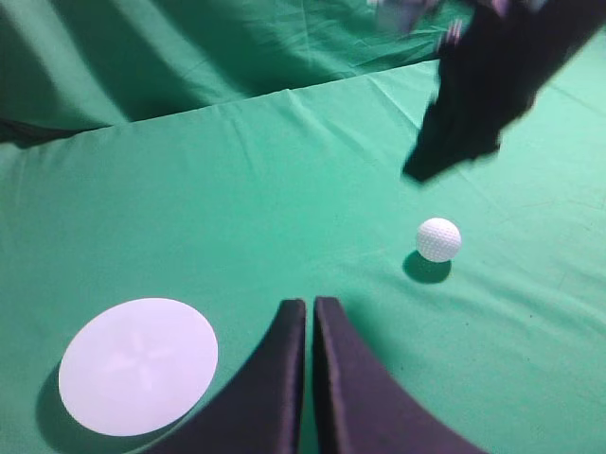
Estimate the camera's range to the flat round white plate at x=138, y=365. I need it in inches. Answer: 14.5 in
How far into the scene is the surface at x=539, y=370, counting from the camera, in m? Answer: 0.351 m
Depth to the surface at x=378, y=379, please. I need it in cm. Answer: 8.1 cm
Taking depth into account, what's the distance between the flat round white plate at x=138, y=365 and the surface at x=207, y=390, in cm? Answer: 6.0 cm
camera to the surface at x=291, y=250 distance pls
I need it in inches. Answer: 18.2 in
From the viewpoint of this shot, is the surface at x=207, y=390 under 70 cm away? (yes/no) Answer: yes
